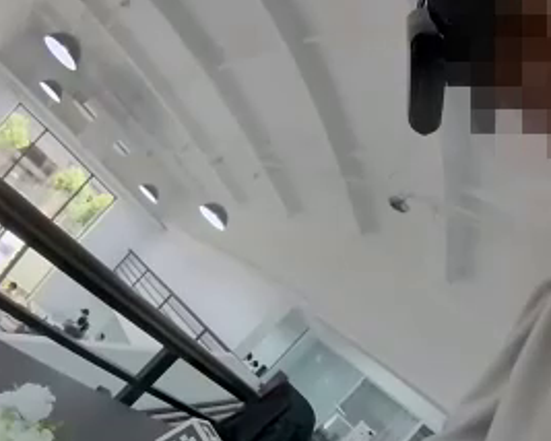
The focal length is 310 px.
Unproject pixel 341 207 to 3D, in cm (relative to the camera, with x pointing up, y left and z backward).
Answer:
(14.8, -68.6, -345.2)

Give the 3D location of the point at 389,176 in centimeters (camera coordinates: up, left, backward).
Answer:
(38.7, -94.2, -276.3)

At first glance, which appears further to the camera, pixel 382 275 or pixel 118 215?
pixel 118 215

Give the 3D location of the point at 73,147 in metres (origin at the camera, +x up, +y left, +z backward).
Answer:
(1.373, 3.123, -4.531)

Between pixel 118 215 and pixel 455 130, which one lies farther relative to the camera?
pixel 118 215

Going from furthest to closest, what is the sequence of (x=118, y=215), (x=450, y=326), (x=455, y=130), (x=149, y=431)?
1. (x=118, y=215)
2. (x=450, y=326)
3. (x=455, y=130)
4. (x=149, y=431)

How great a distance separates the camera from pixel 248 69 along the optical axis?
9.534 feet

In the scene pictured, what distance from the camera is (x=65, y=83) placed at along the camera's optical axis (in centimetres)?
383.9

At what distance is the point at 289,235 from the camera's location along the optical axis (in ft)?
13.658

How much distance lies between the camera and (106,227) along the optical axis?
4.839 metres

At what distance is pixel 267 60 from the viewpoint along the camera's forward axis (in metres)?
2.715

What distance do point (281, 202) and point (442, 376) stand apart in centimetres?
256.0

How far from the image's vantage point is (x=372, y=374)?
3004 millimetres

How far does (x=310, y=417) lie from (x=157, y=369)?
22.23 inches

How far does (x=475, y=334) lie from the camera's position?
105.02 inches

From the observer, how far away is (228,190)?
15.214 ft

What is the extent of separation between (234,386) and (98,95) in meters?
4.663

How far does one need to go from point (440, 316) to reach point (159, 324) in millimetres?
2957

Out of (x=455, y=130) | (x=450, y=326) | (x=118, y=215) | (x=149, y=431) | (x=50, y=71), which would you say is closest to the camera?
(x=149, y=431)

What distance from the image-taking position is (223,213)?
3.523 metres

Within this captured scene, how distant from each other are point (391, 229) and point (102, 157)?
402.0 cm

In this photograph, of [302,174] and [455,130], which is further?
[302,174]

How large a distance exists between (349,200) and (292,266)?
3.727ft
